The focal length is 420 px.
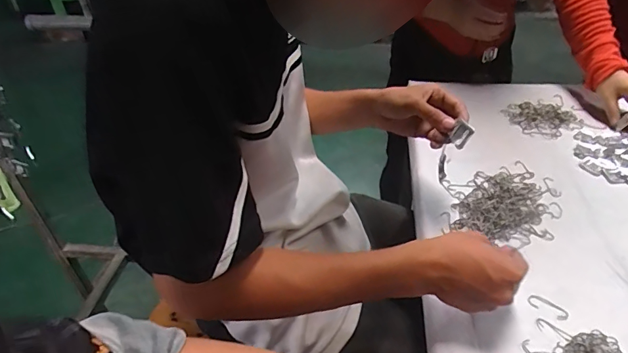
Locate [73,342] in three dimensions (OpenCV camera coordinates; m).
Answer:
(-0.153, 0.106, 0.272)

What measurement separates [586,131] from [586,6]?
27.3 centimetres

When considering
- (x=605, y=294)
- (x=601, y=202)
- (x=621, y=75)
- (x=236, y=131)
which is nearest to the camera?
(x=236, y=131)

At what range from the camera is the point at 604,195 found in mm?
636

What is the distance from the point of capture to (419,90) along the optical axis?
56.5 centimetres

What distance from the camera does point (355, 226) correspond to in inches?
25.54

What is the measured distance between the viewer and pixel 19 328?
0.881ft

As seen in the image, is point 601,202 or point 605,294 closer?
point 605,294

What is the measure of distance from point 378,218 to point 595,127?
1.449 ft

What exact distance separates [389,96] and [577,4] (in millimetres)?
575

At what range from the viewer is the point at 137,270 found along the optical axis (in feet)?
3.903

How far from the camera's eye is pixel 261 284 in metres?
0.388

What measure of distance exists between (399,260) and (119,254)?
1010mm

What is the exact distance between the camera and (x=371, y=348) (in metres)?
0.553

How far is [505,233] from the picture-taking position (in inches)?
22.49

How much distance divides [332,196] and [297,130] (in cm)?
12.0

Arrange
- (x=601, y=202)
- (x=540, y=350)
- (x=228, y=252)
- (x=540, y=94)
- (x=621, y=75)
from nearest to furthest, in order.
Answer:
1. (x=228, y=252)
2. (x=540, y=350)
3. (x=601, y=202)
4. (x=621, y=75)
5. (x=540, y=94)

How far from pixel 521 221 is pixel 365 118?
0.263 meters

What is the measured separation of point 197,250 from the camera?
1.687ft

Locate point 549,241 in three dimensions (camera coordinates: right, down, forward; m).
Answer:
(0.318, 0.087, 0.567)

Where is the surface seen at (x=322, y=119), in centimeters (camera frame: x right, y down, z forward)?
(1.3, -8.9, 65.3)

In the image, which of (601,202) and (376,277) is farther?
(601,202)
